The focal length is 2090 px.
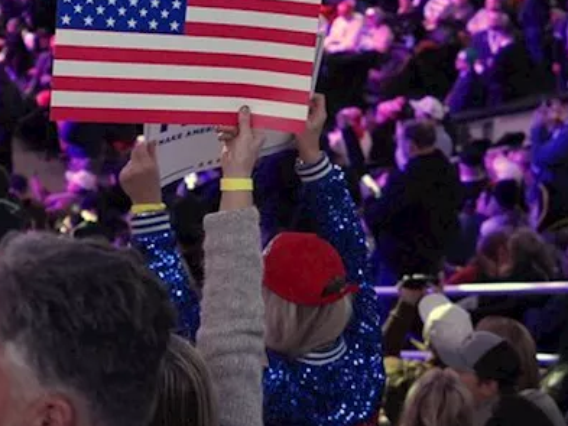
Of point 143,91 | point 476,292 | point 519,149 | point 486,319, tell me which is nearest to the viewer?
point 143,91

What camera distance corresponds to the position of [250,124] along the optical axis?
15.8ft

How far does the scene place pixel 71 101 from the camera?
512 cm

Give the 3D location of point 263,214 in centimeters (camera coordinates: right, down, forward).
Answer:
(-10, 1, 1034)

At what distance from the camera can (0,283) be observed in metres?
2.84

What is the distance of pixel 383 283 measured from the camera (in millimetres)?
11541

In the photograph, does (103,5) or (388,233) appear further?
(388,233)

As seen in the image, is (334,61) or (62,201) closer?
(62,201)

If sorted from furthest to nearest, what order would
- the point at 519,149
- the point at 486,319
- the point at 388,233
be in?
the point at 519,149
the point at 388,233
the point at 486,319

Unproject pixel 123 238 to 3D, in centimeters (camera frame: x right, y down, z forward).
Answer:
(-93, 15, 1217)

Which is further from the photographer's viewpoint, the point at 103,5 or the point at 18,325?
the point at 103,5

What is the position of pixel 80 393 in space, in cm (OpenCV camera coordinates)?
(-28, 24, 282)

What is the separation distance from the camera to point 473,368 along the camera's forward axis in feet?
20.9

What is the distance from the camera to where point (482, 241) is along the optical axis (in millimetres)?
10623

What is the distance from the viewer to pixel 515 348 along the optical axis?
6331mm

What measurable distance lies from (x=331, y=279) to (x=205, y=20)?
117 cm

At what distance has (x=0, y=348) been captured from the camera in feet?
9.25

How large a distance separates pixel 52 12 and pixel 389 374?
12.5m

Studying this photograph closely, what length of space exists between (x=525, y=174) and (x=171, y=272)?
9444 millimetres

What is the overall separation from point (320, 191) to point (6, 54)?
44.7 feet

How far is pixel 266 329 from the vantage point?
434cm

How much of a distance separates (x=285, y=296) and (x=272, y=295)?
28 mm

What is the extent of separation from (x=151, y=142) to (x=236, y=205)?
547 millimetres
